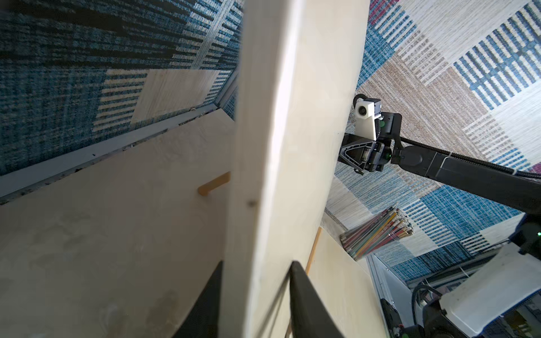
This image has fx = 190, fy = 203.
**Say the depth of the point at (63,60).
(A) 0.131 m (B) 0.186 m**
B

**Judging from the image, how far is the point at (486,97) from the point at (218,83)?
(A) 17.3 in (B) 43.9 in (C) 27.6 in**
C

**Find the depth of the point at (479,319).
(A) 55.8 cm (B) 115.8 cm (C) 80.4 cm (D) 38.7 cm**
D

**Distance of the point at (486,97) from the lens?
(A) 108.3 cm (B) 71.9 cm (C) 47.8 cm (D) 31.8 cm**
C

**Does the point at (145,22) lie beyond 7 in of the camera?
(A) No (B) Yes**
B

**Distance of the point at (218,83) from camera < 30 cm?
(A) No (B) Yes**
A

